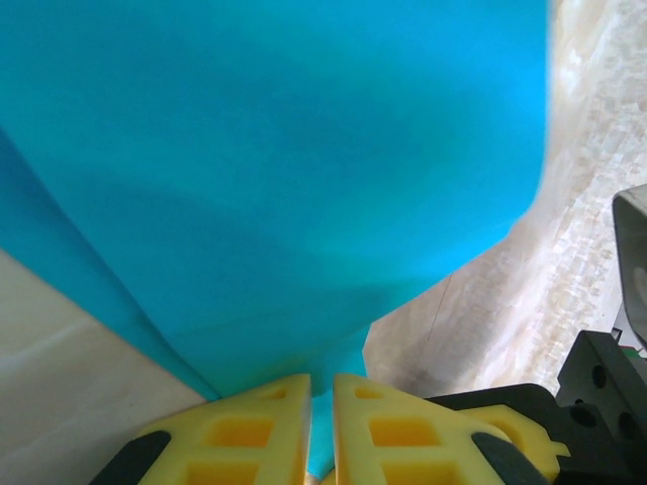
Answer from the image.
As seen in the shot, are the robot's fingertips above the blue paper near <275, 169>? No
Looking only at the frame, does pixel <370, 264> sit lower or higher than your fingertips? Higher
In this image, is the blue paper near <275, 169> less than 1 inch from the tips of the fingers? No
